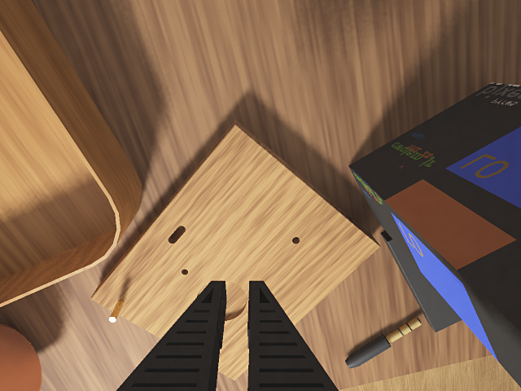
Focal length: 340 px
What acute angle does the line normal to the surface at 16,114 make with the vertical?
0°
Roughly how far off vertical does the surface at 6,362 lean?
0°
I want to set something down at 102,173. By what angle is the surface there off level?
90°
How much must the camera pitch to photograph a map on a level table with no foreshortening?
22°
